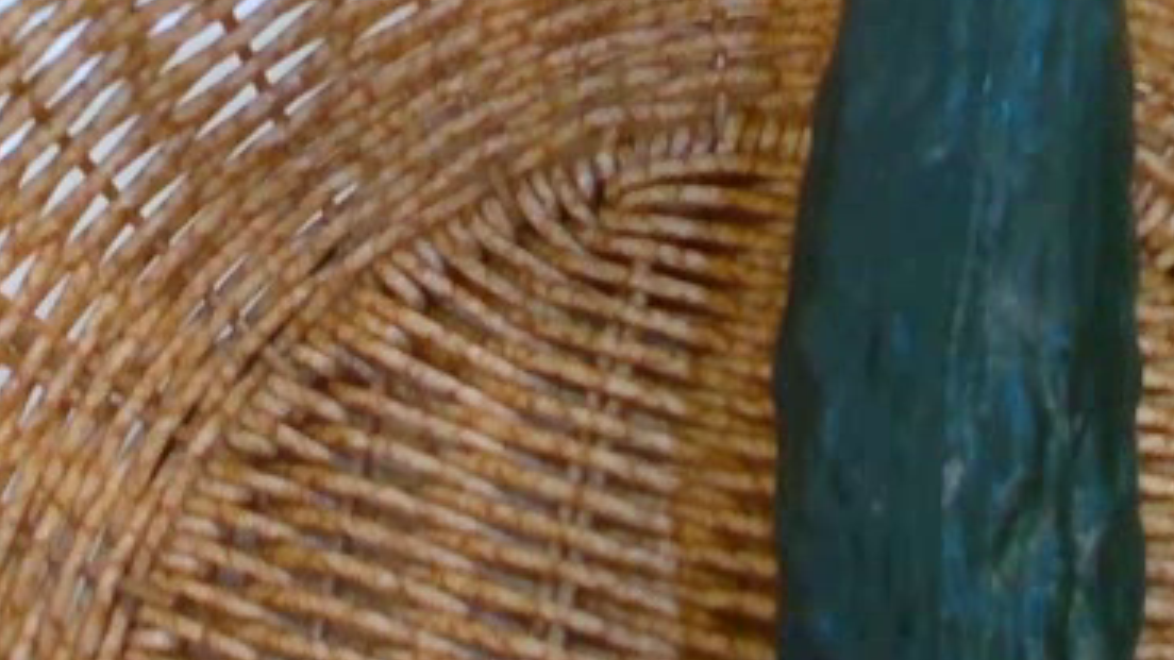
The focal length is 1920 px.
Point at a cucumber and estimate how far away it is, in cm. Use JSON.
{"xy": [968, 432], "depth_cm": 15.0}
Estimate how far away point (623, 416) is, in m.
0.243
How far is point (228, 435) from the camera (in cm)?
24.7
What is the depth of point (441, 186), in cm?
25.0
